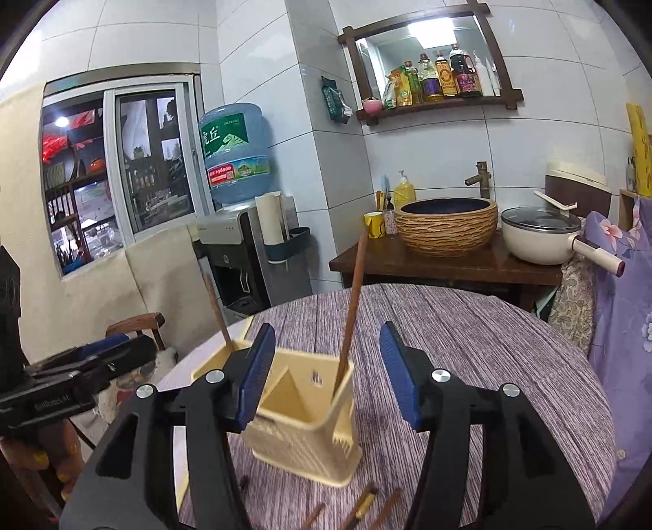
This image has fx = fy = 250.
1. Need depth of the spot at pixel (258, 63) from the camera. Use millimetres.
794
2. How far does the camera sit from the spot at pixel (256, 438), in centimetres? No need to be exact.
20
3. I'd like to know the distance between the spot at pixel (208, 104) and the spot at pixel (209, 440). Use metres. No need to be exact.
1.31
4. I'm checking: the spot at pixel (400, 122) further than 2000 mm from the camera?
nope
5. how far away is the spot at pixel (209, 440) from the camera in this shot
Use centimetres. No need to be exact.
5
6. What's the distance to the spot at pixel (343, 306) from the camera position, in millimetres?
579
